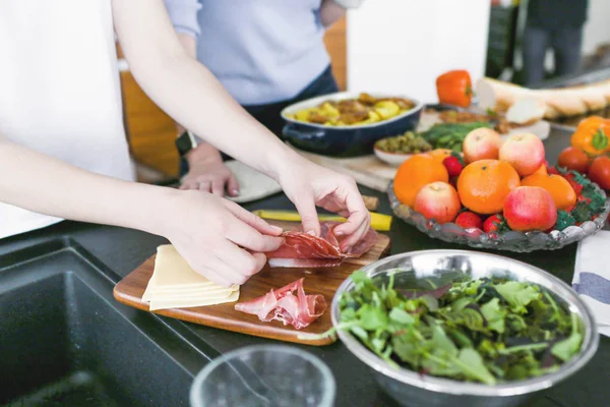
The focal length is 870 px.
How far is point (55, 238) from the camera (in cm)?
125.3
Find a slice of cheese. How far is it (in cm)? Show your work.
Location: (182, 284)
Endpoints: (153, 275), (236, 300)
Apparent size = sqrt((236 - 153)**2 + (300 - 275)**2) = 87 px
True size ~ 10.7 cm
Depth = focal length * true size / apparent size = 870 * 10.7 / 87 = 107.0 cm
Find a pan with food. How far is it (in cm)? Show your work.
Location: (348, 122)
Endpoints: (283, 130), (420, 113)
Apparent size = sqrt((420 - 283)**2 + (130 - 113)**2) = 138 px
True size ~ 24.3 cm
Depth = focal length * true size / apparent size = 870 * 24.3 / 138 = 153.2 cm
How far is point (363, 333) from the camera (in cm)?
84.9
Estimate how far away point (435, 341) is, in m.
0.84
